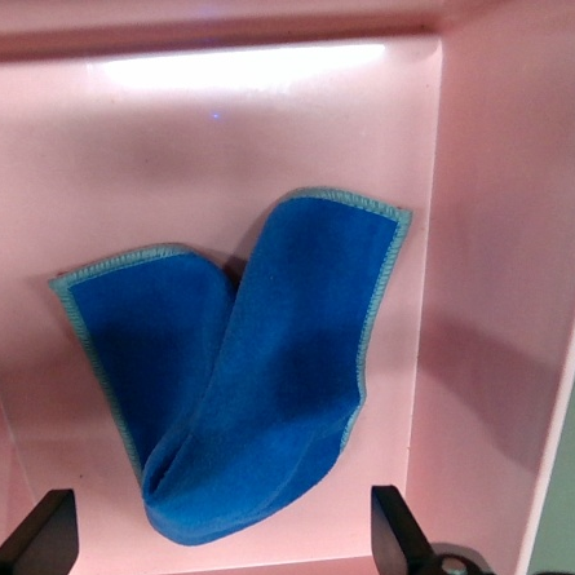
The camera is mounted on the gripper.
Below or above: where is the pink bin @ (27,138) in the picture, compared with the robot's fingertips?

Above.

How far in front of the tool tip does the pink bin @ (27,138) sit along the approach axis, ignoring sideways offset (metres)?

Approximately 0.057 metres.

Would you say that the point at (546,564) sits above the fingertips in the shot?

No.

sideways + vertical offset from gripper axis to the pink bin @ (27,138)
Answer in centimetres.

8.4 centimetres left, then 12.6 centimetres up.

